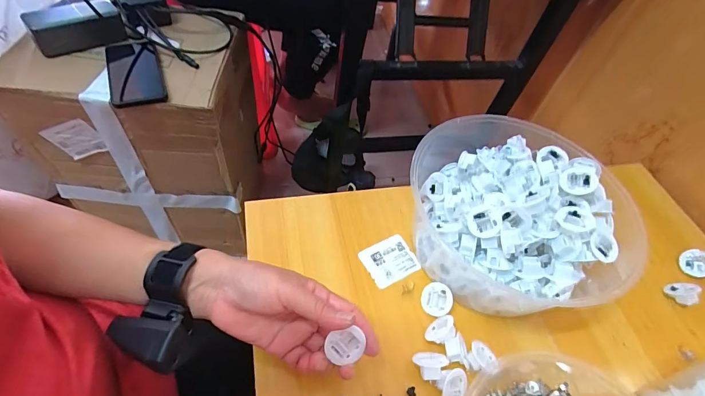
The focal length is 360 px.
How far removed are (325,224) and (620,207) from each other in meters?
0.316

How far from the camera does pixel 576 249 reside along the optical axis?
0.350 metres

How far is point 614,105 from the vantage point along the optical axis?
2.062ft

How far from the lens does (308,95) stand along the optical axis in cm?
113.1

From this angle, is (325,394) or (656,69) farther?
(656,69)

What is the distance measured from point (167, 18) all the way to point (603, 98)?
78.7cm

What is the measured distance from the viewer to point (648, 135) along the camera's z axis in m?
0.583

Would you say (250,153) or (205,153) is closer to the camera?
(205,153)

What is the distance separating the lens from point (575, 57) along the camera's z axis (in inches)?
27.63

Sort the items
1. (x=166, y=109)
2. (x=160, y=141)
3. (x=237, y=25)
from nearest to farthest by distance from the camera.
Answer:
(x=166, y=109) < (x=160, y=141) < (x=237, y=25)

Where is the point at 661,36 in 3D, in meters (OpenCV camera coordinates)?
(0.472, -0.247, 0.553)

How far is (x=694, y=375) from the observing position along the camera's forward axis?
0.305 meters

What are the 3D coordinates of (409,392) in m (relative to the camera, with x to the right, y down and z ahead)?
(0.051, 0.176, 0.327)

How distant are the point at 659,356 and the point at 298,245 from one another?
40.3 cm

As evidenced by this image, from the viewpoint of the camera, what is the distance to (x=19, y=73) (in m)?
0.573

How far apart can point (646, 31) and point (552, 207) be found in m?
0.437

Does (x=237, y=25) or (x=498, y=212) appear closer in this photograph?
(x=498, y=212)

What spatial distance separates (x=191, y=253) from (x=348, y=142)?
1.805 ft

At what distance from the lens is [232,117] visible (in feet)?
2.489

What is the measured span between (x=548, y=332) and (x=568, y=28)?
540 millimetres

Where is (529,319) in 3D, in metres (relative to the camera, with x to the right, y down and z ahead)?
(0.191, 0.131, 0.391)

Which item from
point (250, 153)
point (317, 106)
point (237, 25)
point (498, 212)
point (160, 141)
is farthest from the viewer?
point (317, 106)

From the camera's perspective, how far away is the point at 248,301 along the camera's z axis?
286 mm
